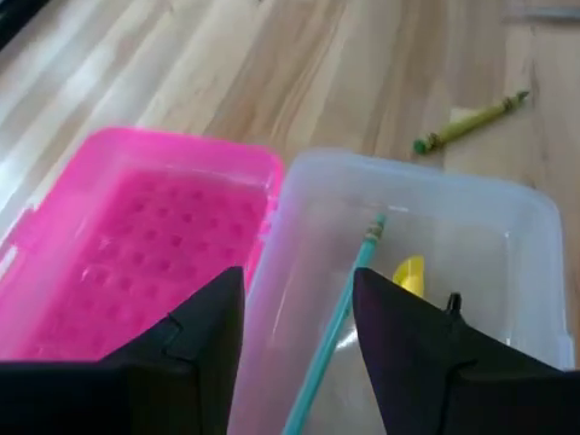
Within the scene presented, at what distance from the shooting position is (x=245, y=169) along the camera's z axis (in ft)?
0.84

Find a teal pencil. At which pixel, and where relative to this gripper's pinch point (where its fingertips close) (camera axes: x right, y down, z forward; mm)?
(332, 332), offset (18, 41, 96)

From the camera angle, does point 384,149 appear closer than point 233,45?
Yes

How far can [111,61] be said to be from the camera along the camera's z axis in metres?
0.35

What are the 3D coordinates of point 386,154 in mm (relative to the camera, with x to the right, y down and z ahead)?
(64, -43, 269)

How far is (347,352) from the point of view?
0.662 ft

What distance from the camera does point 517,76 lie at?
30.0 cm

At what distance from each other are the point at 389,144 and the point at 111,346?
21.5 cm

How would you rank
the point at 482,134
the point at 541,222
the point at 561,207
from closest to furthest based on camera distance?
the point at 541,222, the point at 561,207, the point at 482,134

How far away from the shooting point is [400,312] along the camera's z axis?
3.08 inches

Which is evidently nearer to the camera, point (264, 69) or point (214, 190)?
point (214, 190)

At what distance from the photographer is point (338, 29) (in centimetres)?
34.5

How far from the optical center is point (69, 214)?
23.9 cm

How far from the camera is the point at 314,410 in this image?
0.19m

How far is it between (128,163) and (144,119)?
0.183ft

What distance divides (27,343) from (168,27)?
0.30 m

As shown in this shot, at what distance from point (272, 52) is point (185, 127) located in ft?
0.35

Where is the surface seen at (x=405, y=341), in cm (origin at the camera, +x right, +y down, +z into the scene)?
(2.2, 2.4, 7.5)
